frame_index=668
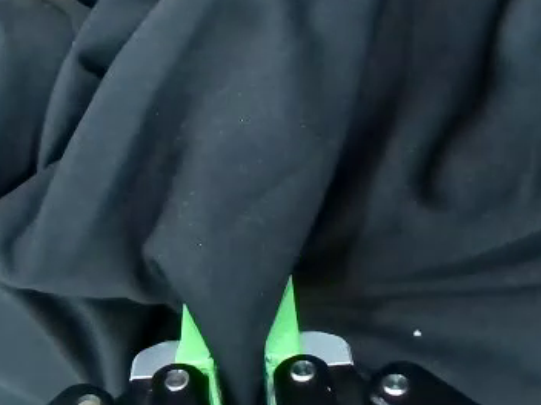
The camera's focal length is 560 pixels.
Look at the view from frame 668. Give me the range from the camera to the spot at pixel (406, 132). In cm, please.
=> roughly 13cm
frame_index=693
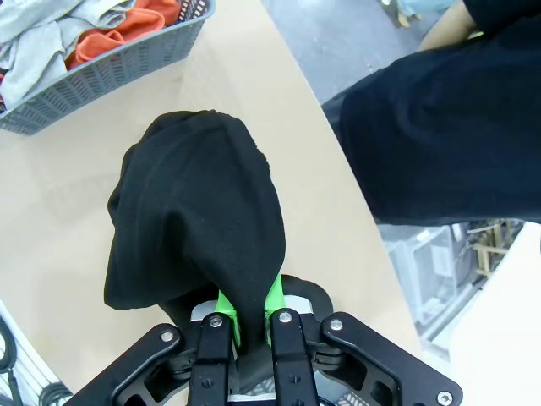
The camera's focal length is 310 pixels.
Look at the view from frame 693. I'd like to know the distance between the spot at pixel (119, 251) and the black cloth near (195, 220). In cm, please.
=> roughly 4cm
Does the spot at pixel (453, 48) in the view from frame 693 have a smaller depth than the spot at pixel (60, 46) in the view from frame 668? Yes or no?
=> no
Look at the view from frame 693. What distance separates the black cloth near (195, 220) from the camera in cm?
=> roughly 11cm
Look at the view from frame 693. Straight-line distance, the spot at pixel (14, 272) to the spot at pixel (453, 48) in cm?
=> roughly 75cm
